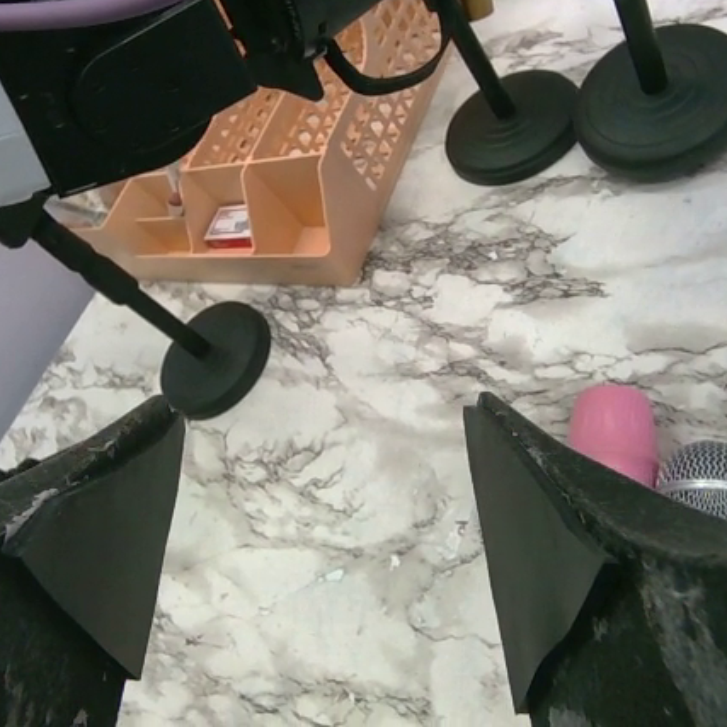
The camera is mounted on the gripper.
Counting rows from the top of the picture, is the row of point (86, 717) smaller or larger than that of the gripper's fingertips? larger
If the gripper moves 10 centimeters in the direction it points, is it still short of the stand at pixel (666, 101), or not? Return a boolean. true
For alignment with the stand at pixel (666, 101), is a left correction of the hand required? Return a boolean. false
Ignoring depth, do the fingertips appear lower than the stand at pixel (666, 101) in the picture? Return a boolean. true
